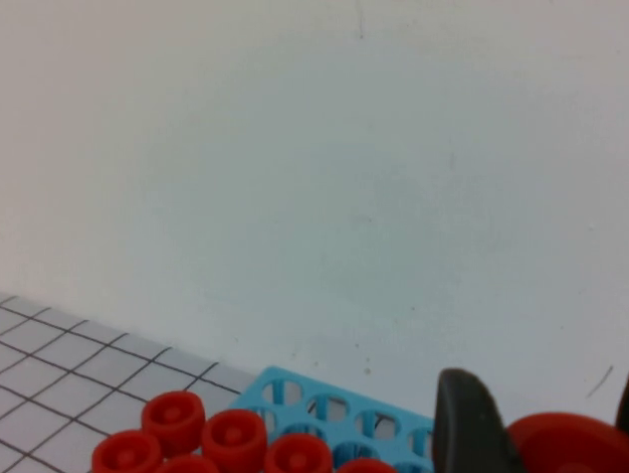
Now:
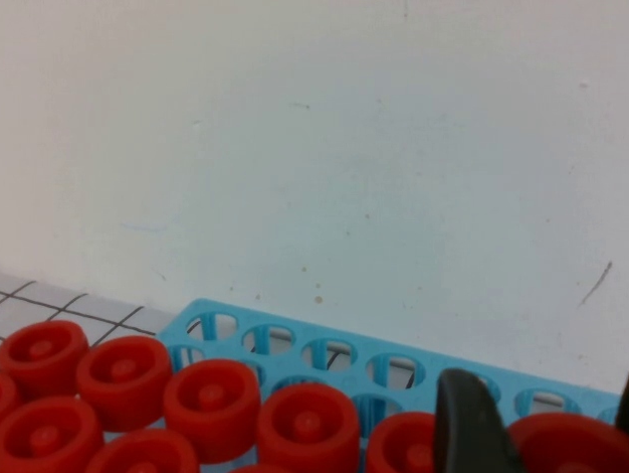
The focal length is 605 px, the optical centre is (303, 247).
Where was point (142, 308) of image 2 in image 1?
[217, 364]
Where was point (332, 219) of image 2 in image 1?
[383, 309]
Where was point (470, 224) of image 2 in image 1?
[498, 325]
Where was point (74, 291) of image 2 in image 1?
[161, 344]
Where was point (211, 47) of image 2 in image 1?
[294, 169]
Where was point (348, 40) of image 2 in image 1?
[404, 176]
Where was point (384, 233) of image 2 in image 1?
[426, 325]
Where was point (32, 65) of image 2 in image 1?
[147, 167]
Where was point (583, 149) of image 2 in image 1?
[589, 277]
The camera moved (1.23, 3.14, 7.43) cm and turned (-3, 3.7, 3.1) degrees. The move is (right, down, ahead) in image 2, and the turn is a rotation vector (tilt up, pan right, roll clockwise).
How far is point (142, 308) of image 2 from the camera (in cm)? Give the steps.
Same point in image 1: (217, 364)
Lens distortion: small
Without the rotation = (217, 364) rotated by (3, -3.7, -3.1) degrees = (183, 338)
Disparity in x = 183 − 142 = 41 px
Pixels from centre = 183 − 303 = -120 px
Depth = (focal length × move right − pixels from centre × move ahead) ÷ disparity = (605 × 1.23 − (-120) × 7.43) ÷ 41 = (744.15 − (-891.6)) ÷ 41 = 1635.75 ÷ 41 = 39.9 cm
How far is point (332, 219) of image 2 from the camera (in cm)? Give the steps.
Same point in image 1: (383, 309)
Lens distortion: small
Without the rotation = (383, 309) rotated by (3, -3.7, -3.1) degrees = (346, 274)
Disparity in y = 274 − 219 = 55 px
Pixels from centre = 274 − 247 = 27 px
Depth = (focal length × move down − pixels from centre × move ahead) ÷ disparity = (605 × 3.14 − 27 × 7.43) ÷ 55 = (1899.7 − 200.61) ÷ 55 = 1699.09 ÷ 55 = 30.9 cm
